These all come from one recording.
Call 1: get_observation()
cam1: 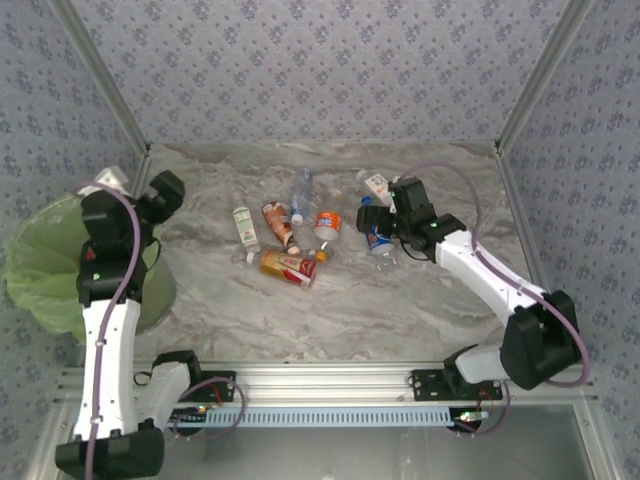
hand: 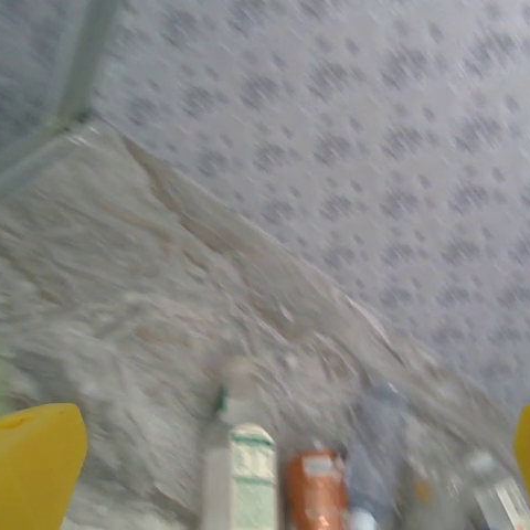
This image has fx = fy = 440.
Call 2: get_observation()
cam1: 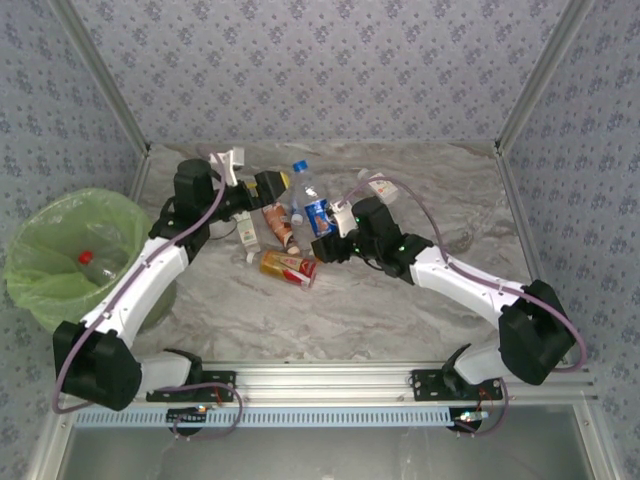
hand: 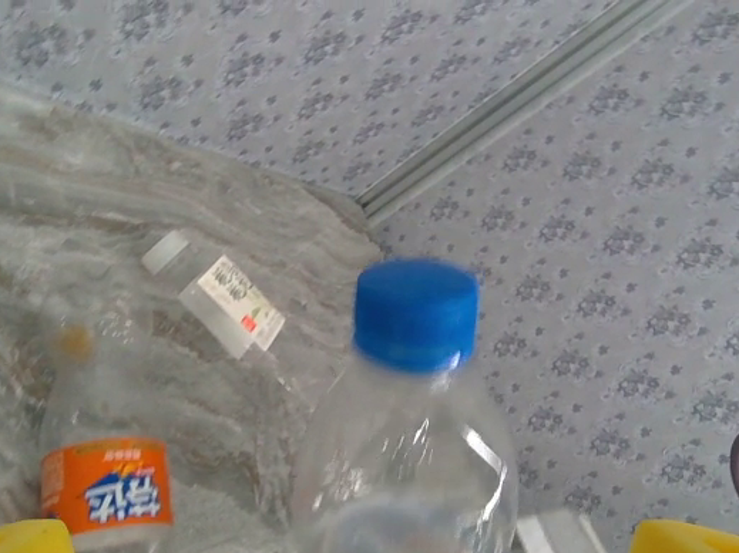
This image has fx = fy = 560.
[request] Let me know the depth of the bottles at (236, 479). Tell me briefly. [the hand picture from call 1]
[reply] Looks like 354 millimetres.
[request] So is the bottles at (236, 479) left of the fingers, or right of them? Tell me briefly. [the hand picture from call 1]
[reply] Looks like left.
